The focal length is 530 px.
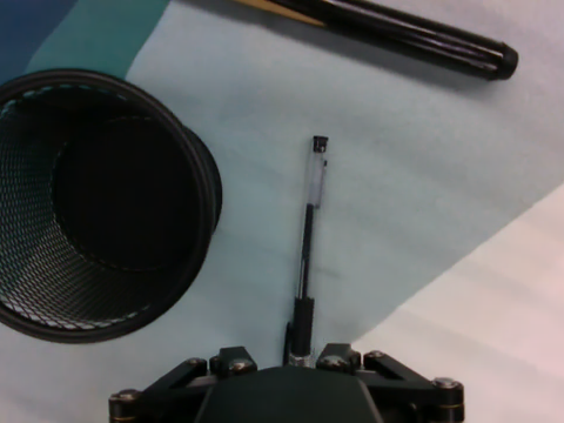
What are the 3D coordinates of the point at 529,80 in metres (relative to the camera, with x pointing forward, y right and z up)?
(0.280, 0.130, 0.069)

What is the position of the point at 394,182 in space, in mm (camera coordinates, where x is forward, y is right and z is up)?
(280, 59, 15)

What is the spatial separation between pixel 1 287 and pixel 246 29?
163 mm

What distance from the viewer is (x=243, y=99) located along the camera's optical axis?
0.27m

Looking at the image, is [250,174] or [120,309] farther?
[250,174]

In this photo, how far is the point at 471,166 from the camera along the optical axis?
11.10 inches

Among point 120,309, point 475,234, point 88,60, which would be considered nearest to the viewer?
point 120,309

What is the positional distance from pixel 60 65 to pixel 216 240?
115 mm

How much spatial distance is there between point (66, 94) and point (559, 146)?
24.4cm

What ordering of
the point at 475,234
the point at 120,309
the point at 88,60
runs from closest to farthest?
the point at 120,309
the point at 88,60
the point at 475,234

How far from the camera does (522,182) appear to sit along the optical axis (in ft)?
0.93

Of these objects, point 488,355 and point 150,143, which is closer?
point 150,143

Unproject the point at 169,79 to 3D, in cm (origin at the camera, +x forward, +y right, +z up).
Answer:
(26.8, -5.6, 6.6)

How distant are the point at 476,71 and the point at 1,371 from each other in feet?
0.94

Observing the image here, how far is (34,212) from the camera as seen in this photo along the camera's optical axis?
24.1 centimetres

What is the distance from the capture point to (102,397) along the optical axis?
0.28 m

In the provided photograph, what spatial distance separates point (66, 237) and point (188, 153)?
12.1 centimetres

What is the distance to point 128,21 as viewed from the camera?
265 mm

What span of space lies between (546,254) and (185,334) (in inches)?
7.90

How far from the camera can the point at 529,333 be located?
292 mm

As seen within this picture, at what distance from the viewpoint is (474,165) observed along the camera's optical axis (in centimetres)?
28.2

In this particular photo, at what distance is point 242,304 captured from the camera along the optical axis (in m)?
0.28
